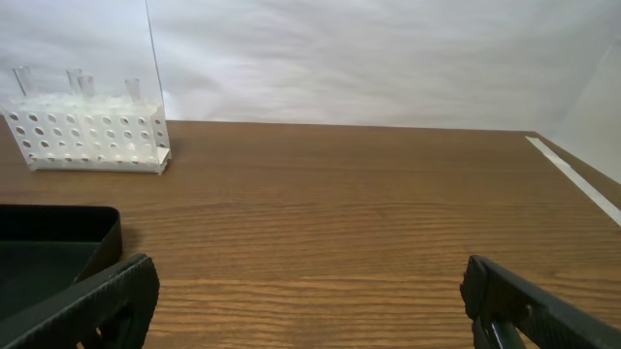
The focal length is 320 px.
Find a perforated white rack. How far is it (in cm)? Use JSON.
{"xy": [102, 134], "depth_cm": 42.4}
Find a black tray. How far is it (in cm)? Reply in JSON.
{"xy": [61, 243], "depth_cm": 33.0}
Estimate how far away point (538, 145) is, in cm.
63.0
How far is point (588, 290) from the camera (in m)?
0.32
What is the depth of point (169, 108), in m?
0.60
